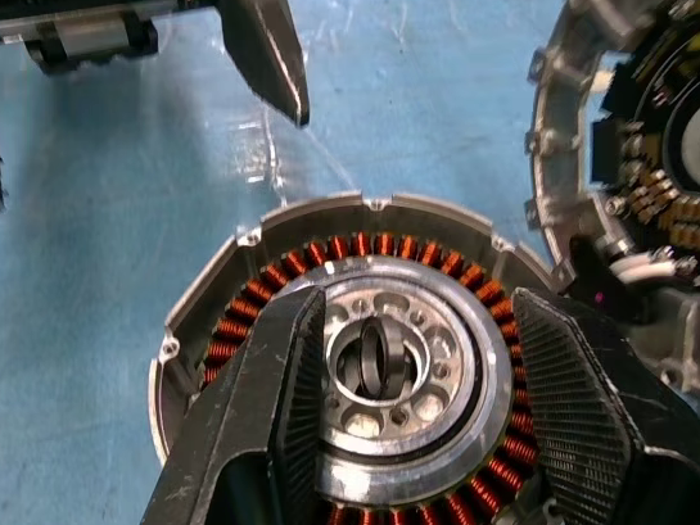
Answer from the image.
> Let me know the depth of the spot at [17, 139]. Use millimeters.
194 millimeters
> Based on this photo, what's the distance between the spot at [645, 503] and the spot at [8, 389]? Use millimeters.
147 millimeters
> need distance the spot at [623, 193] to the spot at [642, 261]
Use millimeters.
16 millimeters
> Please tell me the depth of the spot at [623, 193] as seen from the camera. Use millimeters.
104 millimeters
